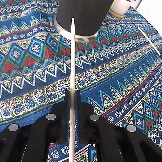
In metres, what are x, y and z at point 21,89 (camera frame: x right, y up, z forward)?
(-0.087, -0.015, 0.161)

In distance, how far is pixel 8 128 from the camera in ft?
0.216

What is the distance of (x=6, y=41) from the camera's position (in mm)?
186

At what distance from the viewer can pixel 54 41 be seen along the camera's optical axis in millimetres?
224

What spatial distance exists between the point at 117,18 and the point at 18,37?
34.6 cm

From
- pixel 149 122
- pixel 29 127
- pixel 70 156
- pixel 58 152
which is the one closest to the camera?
pixel 29 127

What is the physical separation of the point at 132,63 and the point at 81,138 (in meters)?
0.256

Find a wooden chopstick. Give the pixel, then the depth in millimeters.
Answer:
(72, 85), 133 millimeters

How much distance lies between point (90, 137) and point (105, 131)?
10mm

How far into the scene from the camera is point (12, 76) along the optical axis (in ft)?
0.535

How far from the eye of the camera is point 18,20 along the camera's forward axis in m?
0.220

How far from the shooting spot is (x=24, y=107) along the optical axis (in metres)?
0.152

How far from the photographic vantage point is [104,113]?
191mm

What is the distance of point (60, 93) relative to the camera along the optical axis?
18.1 centimetres

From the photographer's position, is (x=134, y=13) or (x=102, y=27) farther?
(x=134, y=13)

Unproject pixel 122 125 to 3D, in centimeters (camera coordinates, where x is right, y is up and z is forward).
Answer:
(7.2, -7.9, 19.0)

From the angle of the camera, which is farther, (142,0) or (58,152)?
(142,0)

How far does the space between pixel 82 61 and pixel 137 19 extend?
44.1 centimetres
